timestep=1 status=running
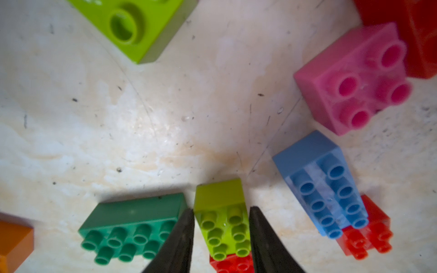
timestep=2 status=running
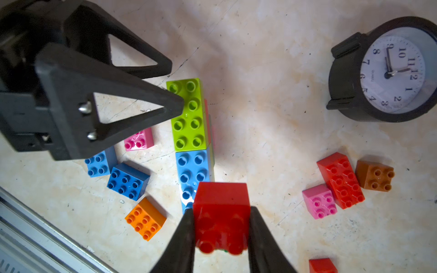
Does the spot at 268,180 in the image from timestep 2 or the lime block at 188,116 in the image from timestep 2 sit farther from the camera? The spot at 268,180 in the image from timestep 2 is the more distant one.
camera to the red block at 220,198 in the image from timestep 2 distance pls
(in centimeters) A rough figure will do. Maybe 8 cm.
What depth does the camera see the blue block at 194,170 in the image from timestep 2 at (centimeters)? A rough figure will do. About 15 cm from the camera.
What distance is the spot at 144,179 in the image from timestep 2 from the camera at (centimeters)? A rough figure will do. About 22 cm.
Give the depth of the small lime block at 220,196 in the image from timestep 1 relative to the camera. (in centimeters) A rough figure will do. I'd estimate 10 cm.
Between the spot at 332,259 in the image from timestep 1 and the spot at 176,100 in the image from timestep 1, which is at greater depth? The spot at 332,259 in the image from timestep 1, by depth.
